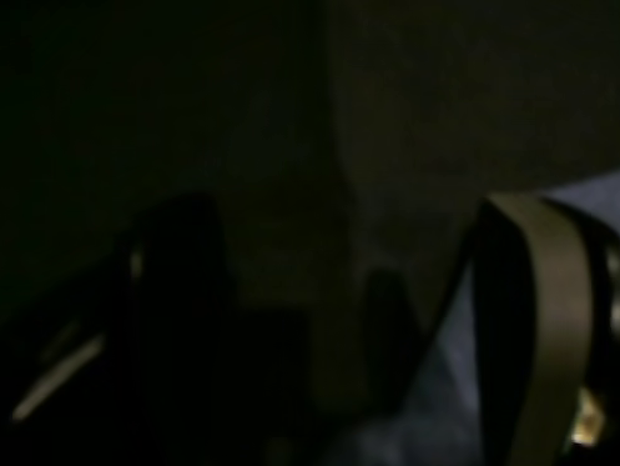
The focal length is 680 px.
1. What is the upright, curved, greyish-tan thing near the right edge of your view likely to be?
Probably one of your gripper's fingers
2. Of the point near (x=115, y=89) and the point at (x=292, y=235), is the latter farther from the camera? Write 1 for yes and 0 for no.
0
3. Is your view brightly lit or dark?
Very dark
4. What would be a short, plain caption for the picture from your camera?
Dim, blurry close-up beside gripper
